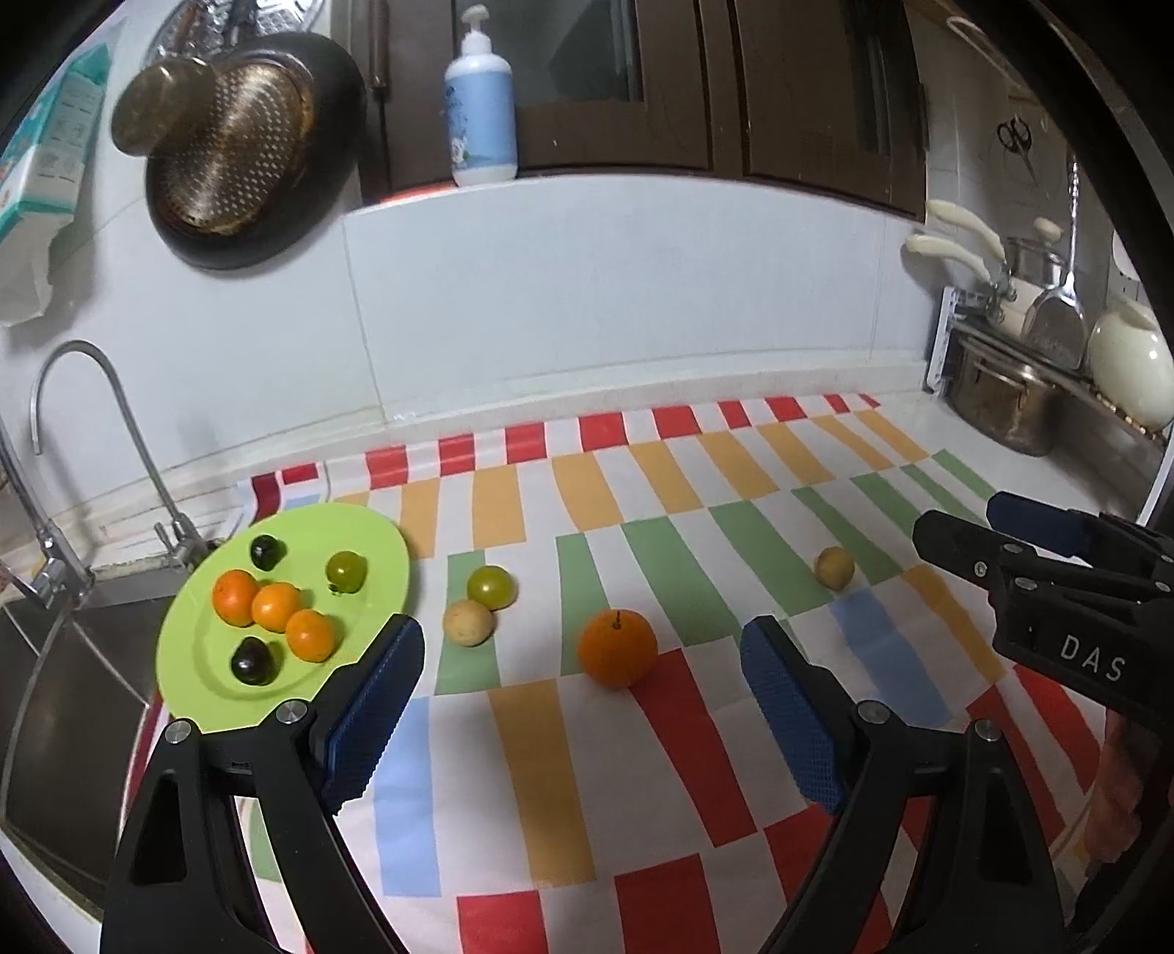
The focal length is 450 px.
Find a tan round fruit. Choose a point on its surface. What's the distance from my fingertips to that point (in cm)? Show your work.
Where the fingertips would meet: pixel (581, 616), depth ≈ 13.1 cm
Tan round fruit: pixel (467, 624), depth ≈ 23.5 cm
Ahead = object depth - fingertip depth = 23.5 - 13.1 = 10.4 cm
Right of the fingertips ≈ -6.3 cm
Down from the fingertips ≈ 3.4 cm
Straight-line distance = √(ahead² + right² + down²) = √(10.4² + (-6.3)² + 3.4²) = 12.6 cm
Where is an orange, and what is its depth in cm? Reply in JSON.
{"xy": [234, 591], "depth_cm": 23.4}
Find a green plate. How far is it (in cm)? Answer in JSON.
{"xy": [312, 534], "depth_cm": 31.7}
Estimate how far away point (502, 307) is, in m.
0.370
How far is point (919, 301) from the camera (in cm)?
45.2
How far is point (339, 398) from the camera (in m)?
0.376
